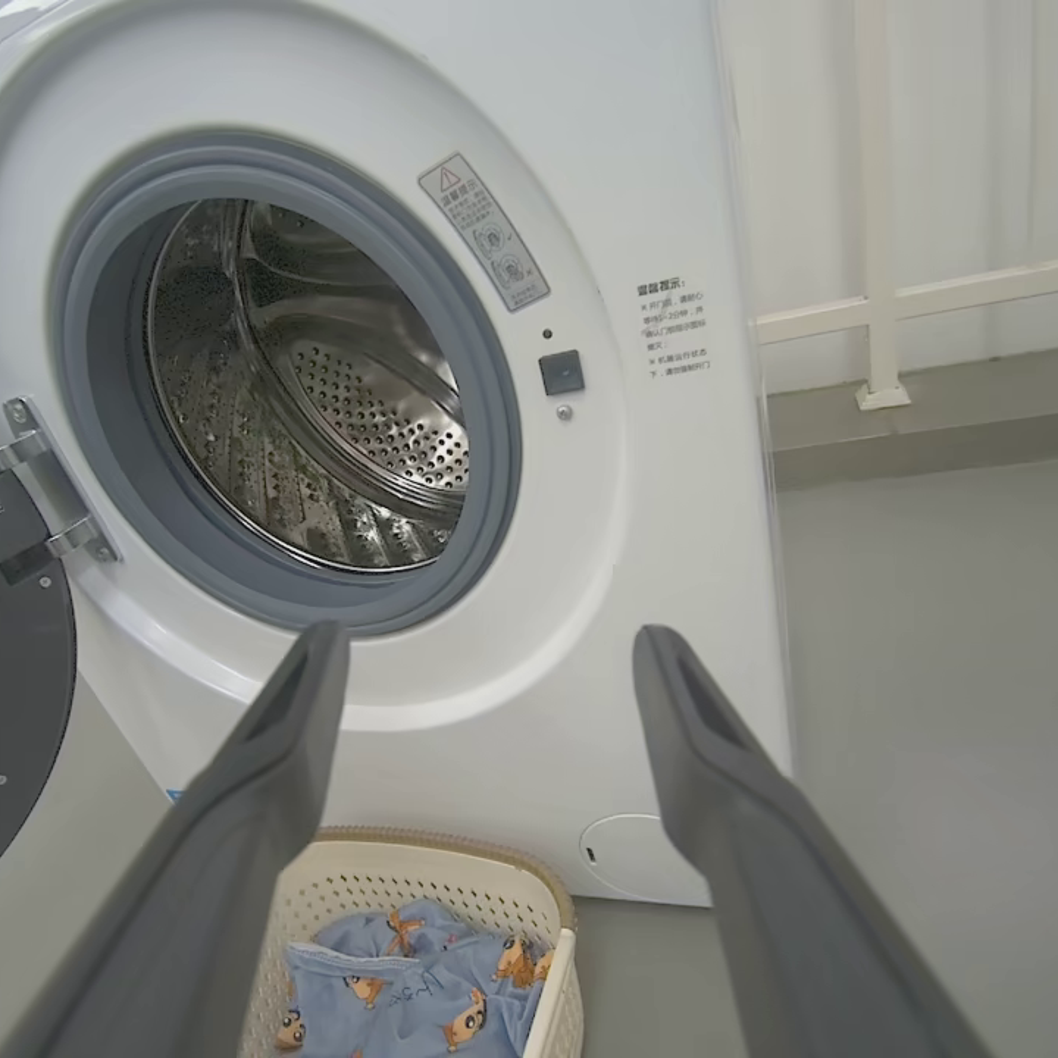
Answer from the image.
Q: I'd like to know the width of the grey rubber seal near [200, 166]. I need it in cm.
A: 31.9 centimeters
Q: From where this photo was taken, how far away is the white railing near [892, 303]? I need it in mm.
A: 962 millimeters
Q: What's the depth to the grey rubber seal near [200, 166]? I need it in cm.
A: 37.6 centimeters
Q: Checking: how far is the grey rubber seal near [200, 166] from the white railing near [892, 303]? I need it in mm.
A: 937 millimeters
